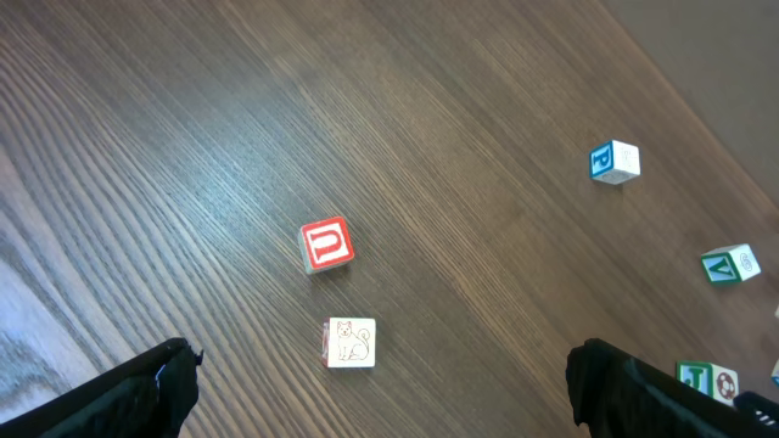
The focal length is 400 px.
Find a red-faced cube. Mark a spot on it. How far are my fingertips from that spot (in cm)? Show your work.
Where the fingertips would meet: at (386, 360), depth: about 9.5 cm
Red-faced cube: at (323, 237), depth: about 26.2 cm
Ahead = object depth - fingertip depth = 26.2 - 9.5 = 16.7 cm
Right of the fingertips: about -4.4 cm
Down from the fingertips: about -2.2 cm
Distance = sqrt(ahead^2 + right^2 + down^2) = sqrt(16.7^2 + (-4.4)^2 + (-2.2)^2) = 17.4 cm
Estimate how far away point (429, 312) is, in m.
0.301
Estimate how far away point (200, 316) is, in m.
0.256
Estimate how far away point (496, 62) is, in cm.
38.6
